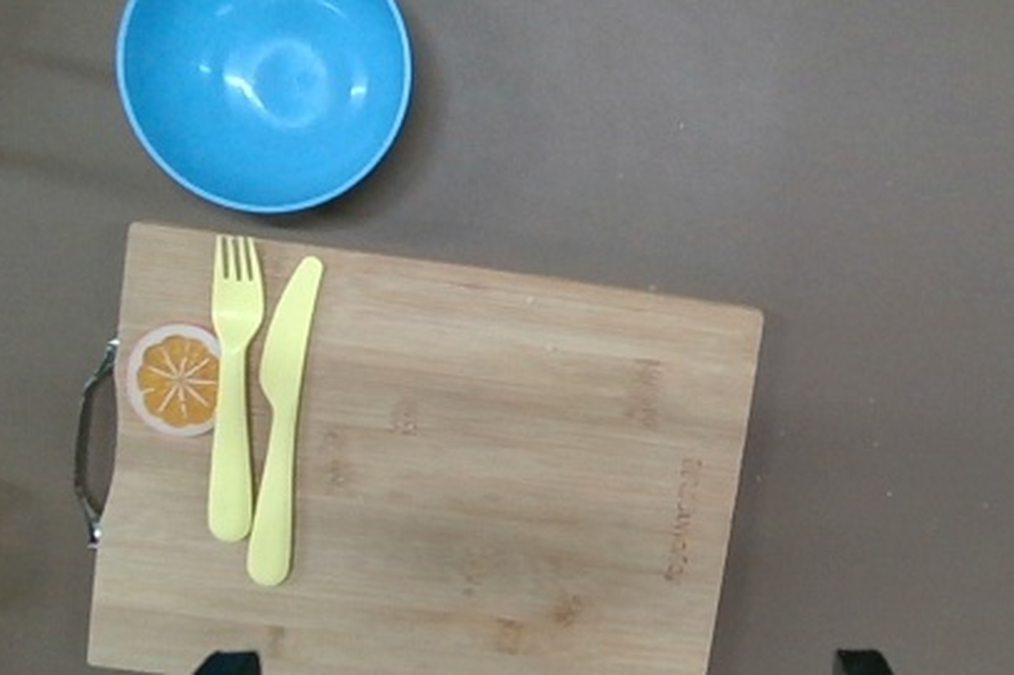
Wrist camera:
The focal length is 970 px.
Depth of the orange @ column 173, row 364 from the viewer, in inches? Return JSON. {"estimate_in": 19.5}
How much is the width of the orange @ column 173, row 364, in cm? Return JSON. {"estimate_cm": 4.7}
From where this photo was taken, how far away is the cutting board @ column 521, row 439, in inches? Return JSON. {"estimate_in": 20.1}
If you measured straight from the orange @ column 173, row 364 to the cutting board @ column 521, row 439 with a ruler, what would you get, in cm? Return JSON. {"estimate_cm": 18.3}
